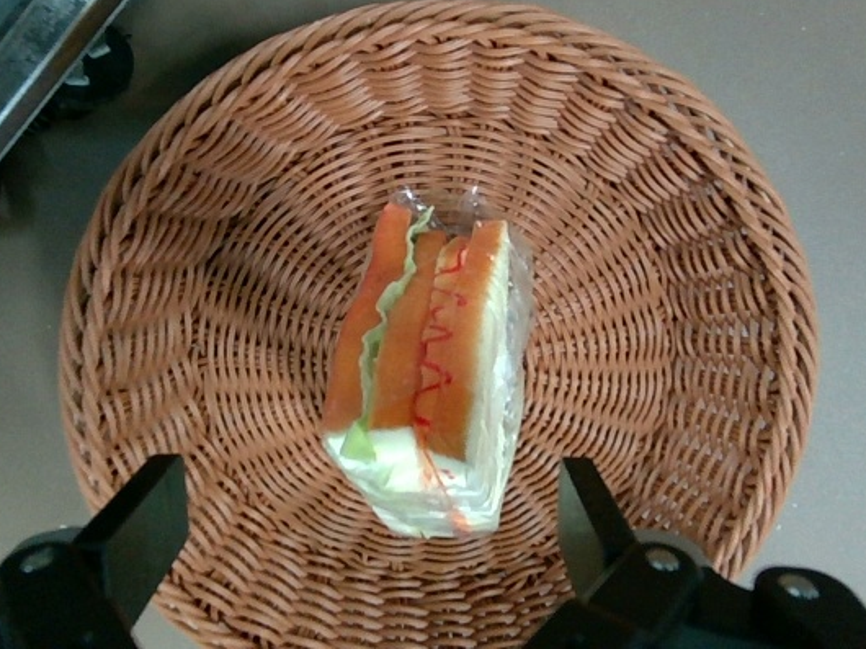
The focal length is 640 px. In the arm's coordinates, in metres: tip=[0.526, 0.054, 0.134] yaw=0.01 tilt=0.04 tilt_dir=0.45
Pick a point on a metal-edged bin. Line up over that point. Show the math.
Metal-edged bin: pixel (13, 46)
Going straight down, the gripper lands at: (377, 460)
Gap right in the image ≈ -0.111 m
Gap up in the image ≈ 0.115 m
Image right, in the arm's axes = (cos(yaw), sin(yaw)) = (cos(0.01), sin(0.01)) = (1.000, 0.010)
Image up, in the arm's axes = (-sin(yaw), cos(yaw)) = (-0.010, 1.000)
Move = gap right · image right + gap up · image up = -0.111 · (1.000, 0.010) + 0.115 · (-0.010, 1.000) = (-0.112, 0.114) m
New position = tip + move = (0.526, 0.054) + (-0.112, 0.114) = (0.414, 0.168) m
Distance to move = √((-0.112)² + 0.114²) = 0.160 m
Lined up before the move (within 0.02 m)? 0.160 ≥ 0.02, so no
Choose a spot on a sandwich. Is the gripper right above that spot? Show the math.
Sandwich: pixel (427, 363)
Going straight down, the gripper lands at: (377, 460)
Gap right in the image ≈ 0.014 m
Gap up in the image ≈ 0.021 m
Image right, in the arm's axes = (cos(yaw), sin(yaw)) = (cos(0.01), sin(0.01)) = (1.000, 0.010)
Image up, in the arm's axes = (-sin(yaw), cos(yaw)) = (-0.010, 1.000)
Move = gap right · image right + gap up · image up = 0.014 · (1.000, 0.010) + 0.021 · (-0.010, 1.000) = (0.014, 0.021) m
New position = tip + move = (0.526, 0.054) + (0.014, 0.021) = (0.540, 0.075) m
Distance to move = √(0.014² + 0.021²) = 0.025 m
Lined up (within 0.02 m)? 0.025 ≥ 0.02, so no
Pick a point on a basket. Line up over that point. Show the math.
Basket: pixel (191, 242)
Going straight down, the gripper lands at: (377, 460)
Gap right in the image ≈ -0.079 m
Gap up in the image ≈ 0.048 m
Image right, in the arm's axes = (cos(yaw), sin(yaw)) = (cos(0.01), sin(0.01)) = (1.000, 0.010)
Image up, in the arm's axes = (-sin(yaw), cos(yaw)) = (-0.010, 1.000)
Move = gap right · image right + gap up · image up = -0.079 · (1.000, 0.010) + 0.048 · (-0.010, 1.000) = (-0.079, 0.047) m
New position = tip + move = (0.526, 0.054) + (-0.079, 0.047) = (0.447, 0.101) m
Distance to move = √((-0.079)² + 0.047²) = 0.092 m
Lined up before the move (within 0.02 m)? 0.092 ≥ 0.02, so no
